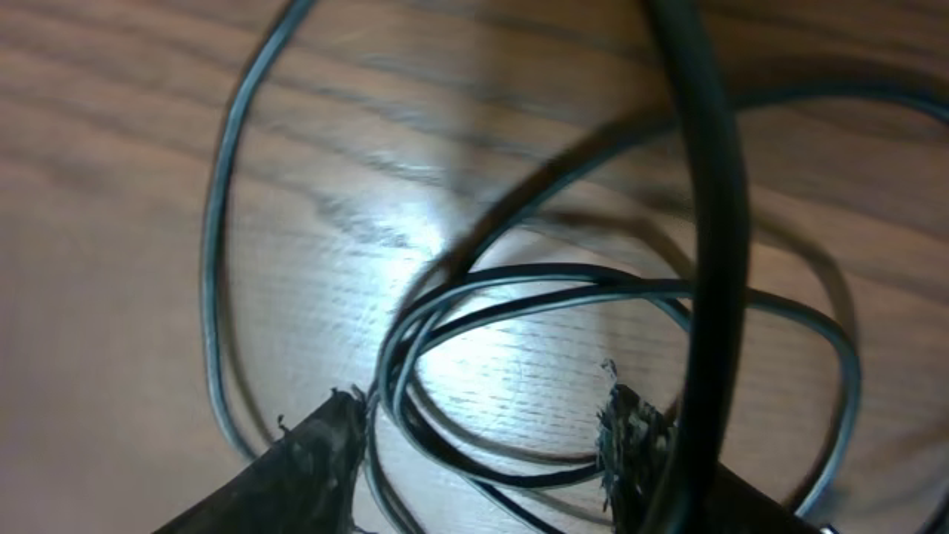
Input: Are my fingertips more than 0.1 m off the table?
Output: No.
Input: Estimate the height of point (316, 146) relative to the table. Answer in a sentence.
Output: It's 0.000 m up.
